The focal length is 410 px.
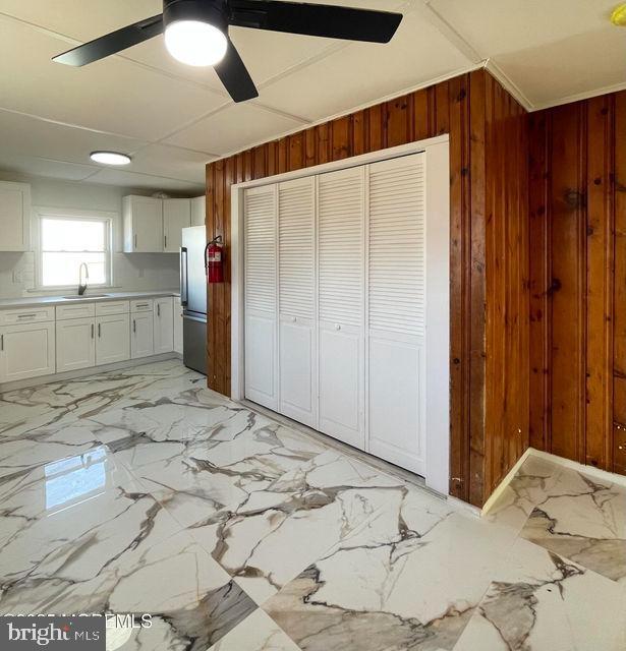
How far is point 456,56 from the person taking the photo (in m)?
2.05

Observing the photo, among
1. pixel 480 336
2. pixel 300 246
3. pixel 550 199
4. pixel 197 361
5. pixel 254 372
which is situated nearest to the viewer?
pixel 480 336

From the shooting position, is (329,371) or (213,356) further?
(213,356)

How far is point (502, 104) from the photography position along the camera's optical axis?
2.35 metres

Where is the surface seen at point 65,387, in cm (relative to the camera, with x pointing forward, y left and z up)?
(462, 279, -69)

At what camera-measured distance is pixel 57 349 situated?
475 cm

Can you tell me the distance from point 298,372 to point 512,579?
2.07m

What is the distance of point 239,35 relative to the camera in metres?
1.88

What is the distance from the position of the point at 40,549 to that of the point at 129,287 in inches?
180

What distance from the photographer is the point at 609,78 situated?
7.66ft

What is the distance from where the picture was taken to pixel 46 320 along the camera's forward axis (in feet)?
15.2

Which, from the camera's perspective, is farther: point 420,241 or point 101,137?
point 101,137

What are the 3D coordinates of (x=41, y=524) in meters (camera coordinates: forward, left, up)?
(2.18, 1.45, -1.06)

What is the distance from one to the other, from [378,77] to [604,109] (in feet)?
4.79

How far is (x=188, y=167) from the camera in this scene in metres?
4.46

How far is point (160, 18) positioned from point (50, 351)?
4357mm

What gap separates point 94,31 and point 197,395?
325 cm

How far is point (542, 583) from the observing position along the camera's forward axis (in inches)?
70.7

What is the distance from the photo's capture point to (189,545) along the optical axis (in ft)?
6.66

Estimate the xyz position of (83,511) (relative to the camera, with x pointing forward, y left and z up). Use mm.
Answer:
(2305, 1286, -1043)

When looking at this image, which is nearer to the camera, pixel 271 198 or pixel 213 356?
pixel 271 198

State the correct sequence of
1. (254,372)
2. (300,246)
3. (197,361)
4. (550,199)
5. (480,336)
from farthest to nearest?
(197,361), (254,372), (300,246), (550,199), (480,336)

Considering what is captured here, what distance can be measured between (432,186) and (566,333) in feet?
4.65
